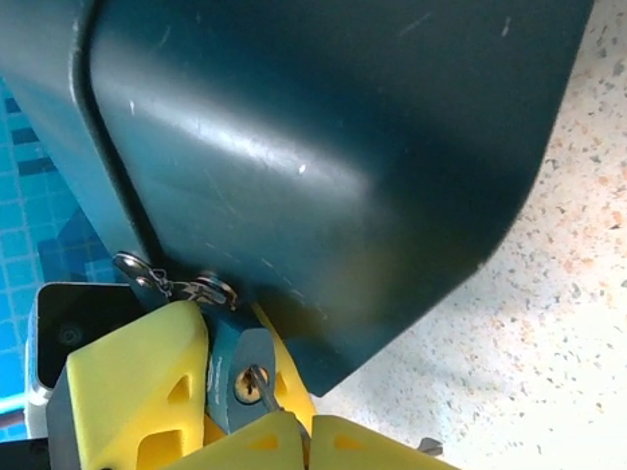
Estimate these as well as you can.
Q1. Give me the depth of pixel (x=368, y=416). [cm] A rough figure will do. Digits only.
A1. 43

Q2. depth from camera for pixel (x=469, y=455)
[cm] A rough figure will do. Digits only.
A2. 27

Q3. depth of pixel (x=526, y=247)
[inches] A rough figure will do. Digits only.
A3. 8

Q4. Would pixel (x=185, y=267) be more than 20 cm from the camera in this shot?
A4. No.

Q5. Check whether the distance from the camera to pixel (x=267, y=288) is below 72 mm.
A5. No.

